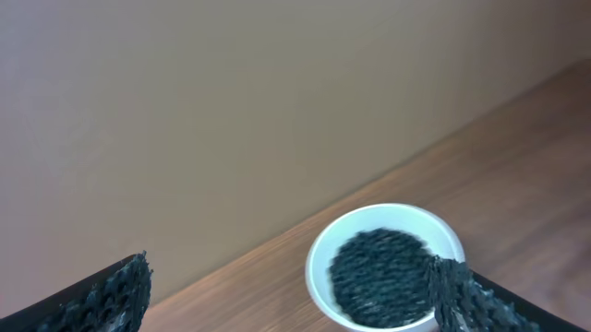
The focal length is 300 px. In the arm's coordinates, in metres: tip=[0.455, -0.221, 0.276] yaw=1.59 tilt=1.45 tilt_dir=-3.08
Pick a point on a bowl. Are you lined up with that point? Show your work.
Bowl: at (319, 267)
Spot straight below the gripper: below the picture
Offset right in the picture ≈ -0.042 m
Offset up in the picture ≈ 0.184 m
Picture right, in the arm's axes = (cos(yaw), sin(yaw)) = (cos(1.59), sin(1.59)) = (-0.019, 1.000)
Picture up, in the arm's axes = (-sin(yaw), cos(yaw)) = (-1.000, -0.019)
Move = offset right × picture right + offset up × picture up = -0.042 × (-0.019, 1.000) + 0.184 × (-1.000, -0.019) = (-0.183, -0.045) m
New position = tip + move = (0.455, -0.221) + (-0.183, -0.045) = (0.272, -0.266) m
Distance to move = √((-0.183)² + (-0.045)²) = 0.188 m
Lined up (within 0.02 m)? 0.188 ≥ 0.02, so no
